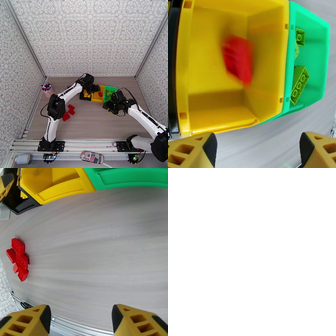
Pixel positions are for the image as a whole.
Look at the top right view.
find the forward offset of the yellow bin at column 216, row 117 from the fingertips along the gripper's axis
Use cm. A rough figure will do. Roughly 7 centimeters.
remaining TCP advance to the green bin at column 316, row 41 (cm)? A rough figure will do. Roughly 18 centimeters.
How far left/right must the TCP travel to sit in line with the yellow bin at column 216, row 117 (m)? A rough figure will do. Left 0.05 meters.
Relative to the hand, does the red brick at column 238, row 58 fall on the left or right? Left.
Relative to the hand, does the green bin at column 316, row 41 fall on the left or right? Right.
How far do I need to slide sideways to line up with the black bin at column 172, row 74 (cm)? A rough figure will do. Left 6 centimeters.
